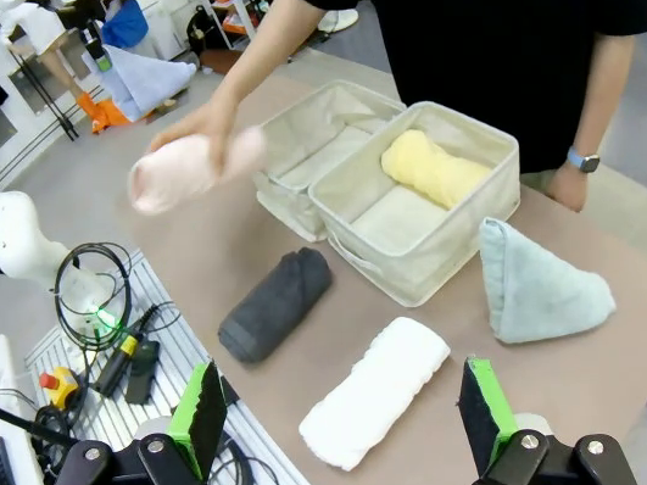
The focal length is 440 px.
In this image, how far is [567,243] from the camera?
0.635 m

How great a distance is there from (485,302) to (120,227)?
2.413m

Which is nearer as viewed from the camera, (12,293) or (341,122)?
(341,122)

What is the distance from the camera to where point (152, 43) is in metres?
2.957

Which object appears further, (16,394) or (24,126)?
(24,126)

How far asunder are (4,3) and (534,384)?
1055 mm

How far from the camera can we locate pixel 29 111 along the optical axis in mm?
3510

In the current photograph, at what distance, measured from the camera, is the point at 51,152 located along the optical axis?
3661 millimetres

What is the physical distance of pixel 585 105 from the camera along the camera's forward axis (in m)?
0.616

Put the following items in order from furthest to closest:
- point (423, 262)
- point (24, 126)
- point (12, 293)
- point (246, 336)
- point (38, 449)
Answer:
1. point (24, 126)
2. point (12, 293)
3. point (38, 449)
4. point (246, 336)
5. point (423, 262)

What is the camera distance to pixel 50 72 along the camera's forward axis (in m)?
3.410

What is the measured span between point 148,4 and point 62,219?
218.1 centimetres

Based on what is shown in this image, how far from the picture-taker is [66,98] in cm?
365.6

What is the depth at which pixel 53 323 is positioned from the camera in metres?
2.215

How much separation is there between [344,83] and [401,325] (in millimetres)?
547

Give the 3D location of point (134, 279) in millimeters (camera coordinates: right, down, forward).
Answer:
(-501, 98, 1100)

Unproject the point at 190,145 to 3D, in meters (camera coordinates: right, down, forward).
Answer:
(-0.188, -0.136, 0.597)

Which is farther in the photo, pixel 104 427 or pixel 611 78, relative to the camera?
pixel 104 427

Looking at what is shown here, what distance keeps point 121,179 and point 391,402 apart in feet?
9.334

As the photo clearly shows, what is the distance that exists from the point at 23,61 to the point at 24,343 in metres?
2.642

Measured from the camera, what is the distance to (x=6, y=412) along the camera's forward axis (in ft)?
1.730

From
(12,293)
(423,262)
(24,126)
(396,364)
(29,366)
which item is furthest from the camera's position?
(24,126)

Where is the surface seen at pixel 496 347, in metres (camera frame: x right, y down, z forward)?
(0.242, 0.149, 0.579)
